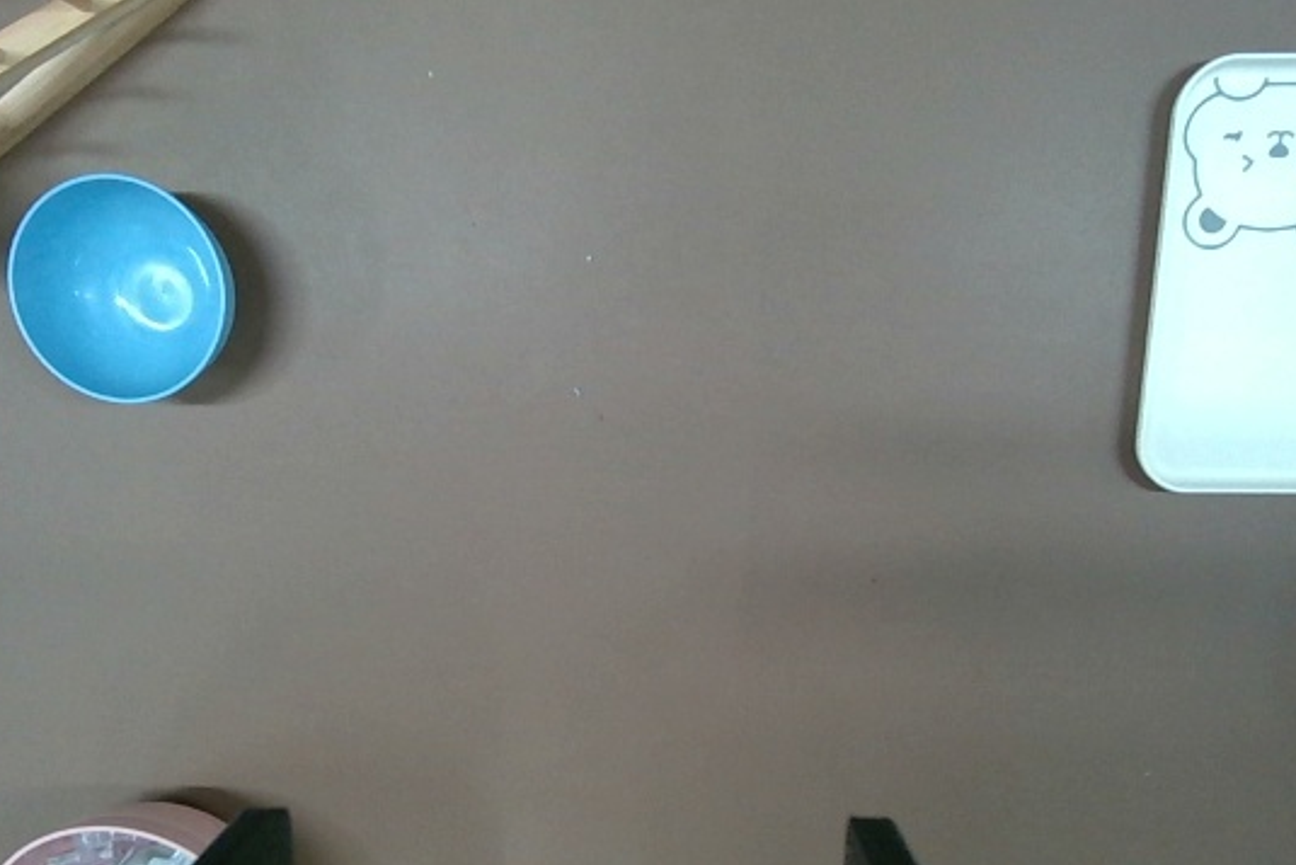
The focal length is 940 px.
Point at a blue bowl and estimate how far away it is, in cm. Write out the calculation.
Position in the image: (119, 272)
Endpoints: (42, 362), (192, 213)
Apparent size = √((192 - 42)² + (362 - 213)²) = 211 px
Real size ≈ 13.2 cm
Distance from the camera = focal length · real size / apparent size = 940 · 13.2 / 211 = 58.8 cm
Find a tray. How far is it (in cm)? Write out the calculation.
Position in the image: (1270, 350)
Endpoints: (1266, 56), (1266, 490)
Apparent size = 490 - 56 = 434 px
Real size ≈ 27.0 cm
Distance from the camera = focal length · real size / apparent size = 940 · 27.0 / 434 = 58.5 cm
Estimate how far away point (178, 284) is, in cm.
60.4
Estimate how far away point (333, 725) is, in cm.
67.6
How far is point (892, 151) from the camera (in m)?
0.589
